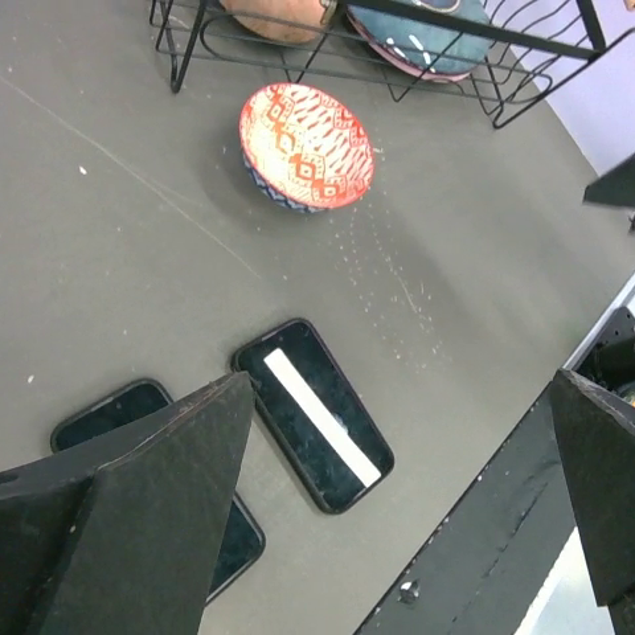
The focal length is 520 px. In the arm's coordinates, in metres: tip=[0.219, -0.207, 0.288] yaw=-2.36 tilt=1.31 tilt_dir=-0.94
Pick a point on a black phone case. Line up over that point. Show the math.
Black phone case: at (307, 483)
Going straight down, the gripper lands at: (217, 472)
Error right in the picture ~ 0.066 m
Error up in the picture ~ -0.004 m
Picture right, in the arm's axes = (cos(yaw), sin(yaw)) = (cos(-2.36), sin(-2.36)) = (-0.710, -0.704)
Picture up, in the arm's axes = (-sin(yaw), cos(yaw)) = (0.704, -0.710)
Move = error right * picture right + error up * picture up = 0.066 * (-0.710, -0.704) + (-0.004) * (0.704, -0.710) = (-0.050, -0.044) m
Goal = tip + move = (0.219, -0.207) + (-0.050, -0.044) = (0.169, -0.251) m
Distance to move = sqrt((-0.050)**2 + (-0.044)**2) = 0.067 m
Already lined up (within 0.02 m)? 0.067 >= 0.02, so no
